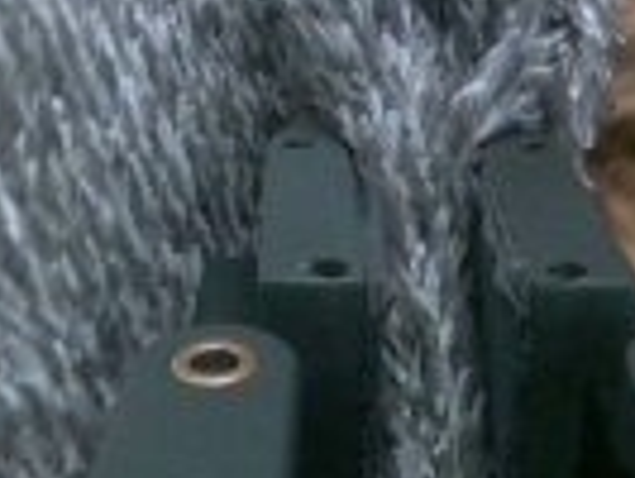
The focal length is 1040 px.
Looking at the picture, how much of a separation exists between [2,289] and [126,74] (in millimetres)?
36

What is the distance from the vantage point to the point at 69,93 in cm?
15.3

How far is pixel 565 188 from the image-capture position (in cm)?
9.7

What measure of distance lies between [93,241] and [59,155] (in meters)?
0.015

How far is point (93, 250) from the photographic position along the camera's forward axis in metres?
0.142

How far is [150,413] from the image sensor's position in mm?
72

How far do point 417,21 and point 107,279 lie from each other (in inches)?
2.14

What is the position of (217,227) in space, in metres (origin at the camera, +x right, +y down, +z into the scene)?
(-0.014, -0.002, 0.142)

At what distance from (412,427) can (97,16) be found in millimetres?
94

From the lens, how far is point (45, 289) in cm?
14.0

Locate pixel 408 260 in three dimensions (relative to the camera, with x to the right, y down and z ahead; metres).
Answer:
(0.009, 0.002, 0.098)

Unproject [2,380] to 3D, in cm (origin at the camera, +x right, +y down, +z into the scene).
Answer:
(-4.0, 1.8, 13.4)

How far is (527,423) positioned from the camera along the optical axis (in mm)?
85

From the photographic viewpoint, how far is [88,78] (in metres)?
0.154

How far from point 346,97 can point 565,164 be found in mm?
26

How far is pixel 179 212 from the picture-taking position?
14.3 cm

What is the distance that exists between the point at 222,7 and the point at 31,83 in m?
0.031

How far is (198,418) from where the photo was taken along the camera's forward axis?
72 millimetres
